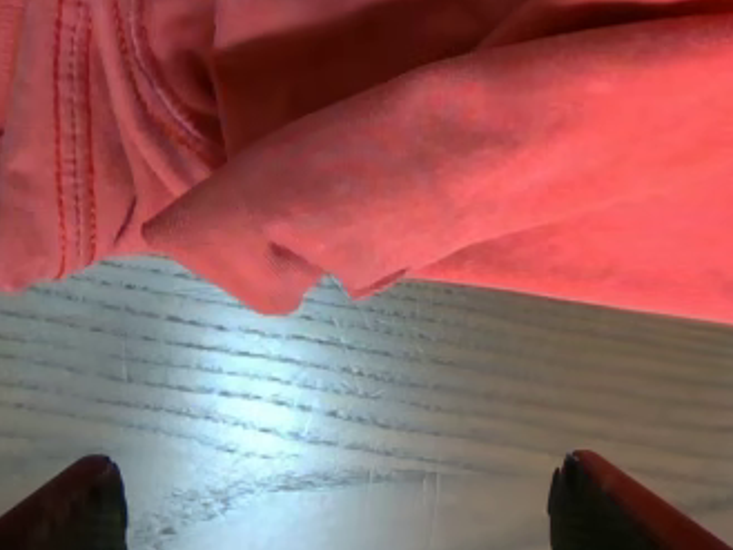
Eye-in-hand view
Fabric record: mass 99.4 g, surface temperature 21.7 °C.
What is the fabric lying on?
The fabric is lying on a surface with a wood-grain pattern.
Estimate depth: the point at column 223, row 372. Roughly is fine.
About 21 cm
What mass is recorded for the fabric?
The recorded mass of the fabric is 99.4 g.
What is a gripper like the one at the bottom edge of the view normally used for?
A gripper is normally used for grasping, holding and moving objects.
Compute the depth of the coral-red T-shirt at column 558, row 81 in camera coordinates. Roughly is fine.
About 14 cm
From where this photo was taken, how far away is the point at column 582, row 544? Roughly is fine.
About 9 cm
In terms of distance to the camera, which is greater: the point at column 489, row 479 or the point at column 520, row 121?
The point at column 489, row 479
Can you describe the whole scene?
A coral-red piece of fabric with folds and stitched seams lies across the upper part of the view on a wood-grained surface. A bright patch of light reflects off the surface at the lower left. The dark and reddish tips of a gripper show at the two bottom corners.
